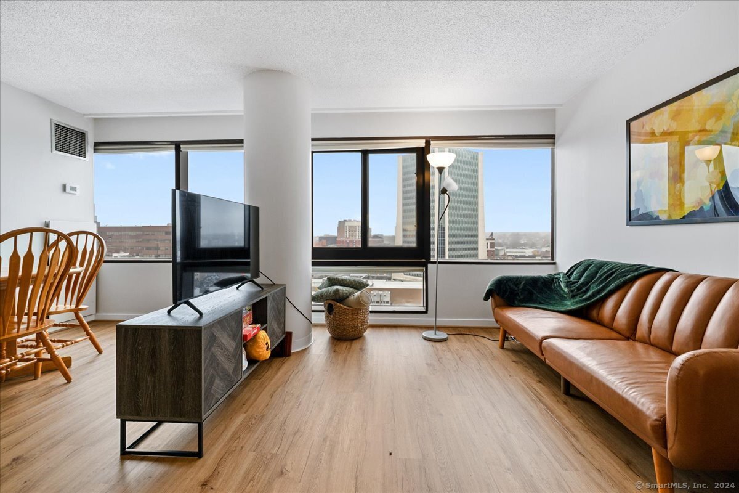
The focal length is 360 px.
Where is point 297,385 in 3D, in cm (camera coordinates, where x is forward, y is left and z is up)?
(239, 48, -93)

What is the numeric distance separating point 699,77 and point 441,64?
165 centimetres

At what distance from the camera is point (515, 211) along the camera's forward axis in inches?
160

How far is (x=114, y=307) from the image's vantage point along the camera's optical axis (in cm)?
423

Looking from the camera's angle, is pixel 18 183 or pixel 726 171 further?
pixel 18 183

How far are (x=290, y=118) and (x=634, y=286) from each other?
2.89 m

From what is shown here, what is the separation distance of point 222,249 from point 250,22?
1.52 m

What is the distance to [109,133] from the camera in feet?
13.9

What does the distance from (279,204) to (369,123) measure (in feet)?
5.29

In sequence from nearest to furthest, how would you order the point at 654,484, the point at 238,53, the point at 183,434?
the point at 654,484, the point at 183,434, the point at 238,53

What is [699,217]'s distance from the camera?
2104 mm

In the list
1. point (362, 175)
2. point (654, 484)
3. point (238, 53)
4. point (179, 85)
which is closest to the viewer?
point (654, 484)

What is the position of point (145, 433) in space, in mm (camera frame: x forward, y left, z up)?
(1790, 1126, -940)

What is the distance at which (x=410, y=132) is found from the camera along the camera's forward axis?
3990mm

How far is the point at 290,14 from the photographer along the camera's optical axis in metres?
2.28

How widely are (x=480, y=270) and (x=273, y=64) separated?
287 centimetres

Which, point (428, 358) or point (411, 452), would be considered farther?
point (428, 358)

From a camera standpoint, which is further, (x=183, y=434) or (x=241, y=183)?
(x=241, y=183)

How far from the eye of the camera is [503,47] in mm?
2654

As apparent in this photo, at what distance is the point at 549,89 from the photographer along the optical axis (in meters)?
3.40

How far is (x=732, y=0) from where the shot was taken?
1.90 meters

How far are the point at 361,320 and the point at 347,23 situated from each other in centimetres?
248

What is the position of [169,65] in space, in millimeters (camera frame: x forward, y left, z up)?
(2951, 1662, 1499)
